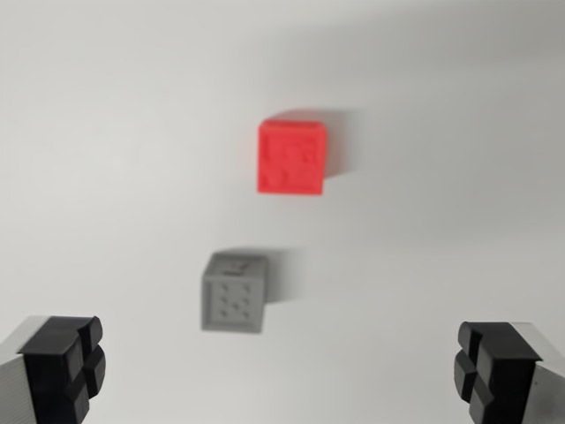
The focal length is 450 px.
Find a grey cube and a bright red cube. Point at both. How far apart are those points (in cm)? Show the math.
Grey cube: at (234, 280), depth ≈ 38.7 cm
Bright red cube: at (291, 145), depth ≈ 35.6 cm
Offset across the image ≈ 12.3 cm
Depth offset = 38.7 - 35.6 = 3.1 cm
Total distance = √(offset across the image² + depth offset²) = √(12.3² + 3.1²) = 12.7 cm
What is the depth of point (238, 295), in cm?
39.2
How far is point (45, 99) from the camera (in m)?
0.40
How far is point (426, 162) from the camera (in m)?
0.41
